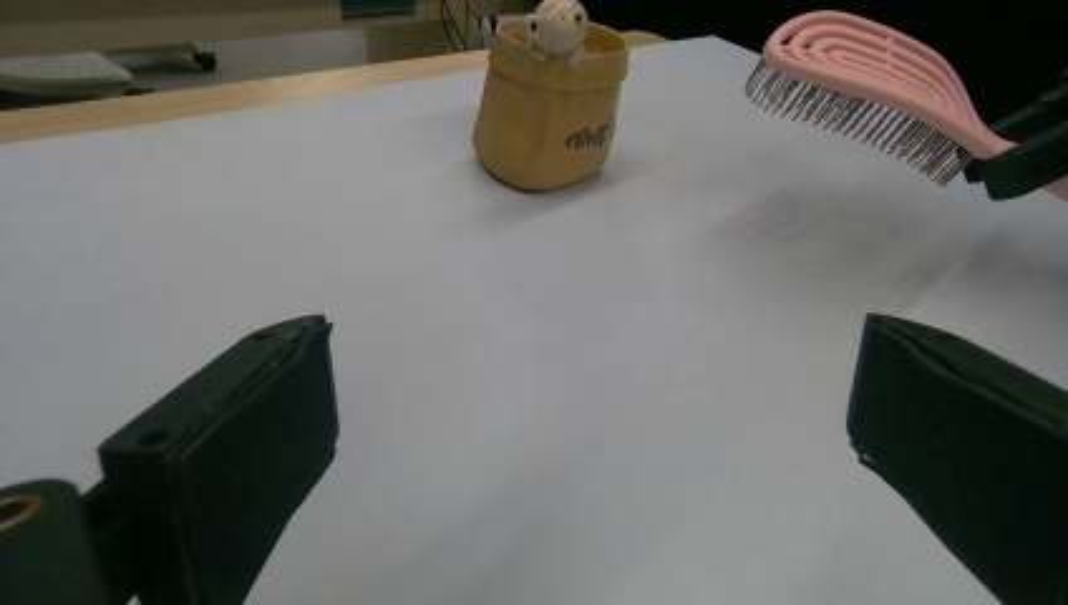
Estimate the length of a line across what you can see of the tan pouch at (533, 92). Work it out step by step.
Real span ≈ 7.5 cm
Edge pixels: (485, 82), (616, 110)
Span in pixels = √((616 − 485)² + (110 − 82)²) = 134 px
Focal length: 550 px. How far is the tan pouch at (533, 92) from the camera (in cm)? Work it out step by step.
Distance = focal length × real span ÷ span in pixels = 550 × 7.5 ÷ 134 = 30.8 cm
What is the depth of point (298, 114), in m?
0.36
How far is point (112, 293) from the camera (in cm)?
21.8
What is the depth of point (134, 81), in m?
1.60
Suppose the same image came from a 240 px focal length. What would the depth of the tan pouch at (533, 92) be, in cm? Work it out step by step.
Distance = focal length × real span ÷ span in pixels = 240 × 7.5 ÷ 134 = 13.4 cm
